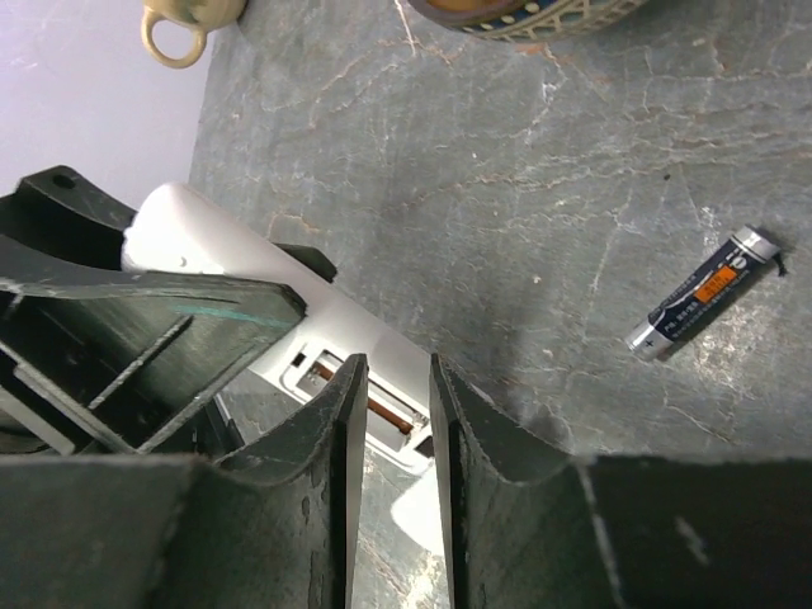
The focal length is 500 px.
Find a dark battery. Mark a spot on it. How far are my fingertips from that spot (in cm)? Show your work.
Where the fingertips would meet: pixel (396, 366), depth ≈ 14.9 cm
Dark battery: pixel (749, 250), depth ≈ 11.7 cm
Ahead = object depth - fingertip depth = 11.7 - 14.9 = -3.2 cm
Right of the fingertips ≈ 8.5 cm
Down from the fingertips ≈ -3.1 cm
Distance = √(ahead² + right² + down²) = √((-3.2)² + 8.5² + (-3.1)²) = 9.6 cm
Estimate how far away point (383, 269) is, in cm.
25.1
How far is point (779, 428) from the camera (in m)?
0.12
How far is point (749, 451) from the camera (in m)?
0.12
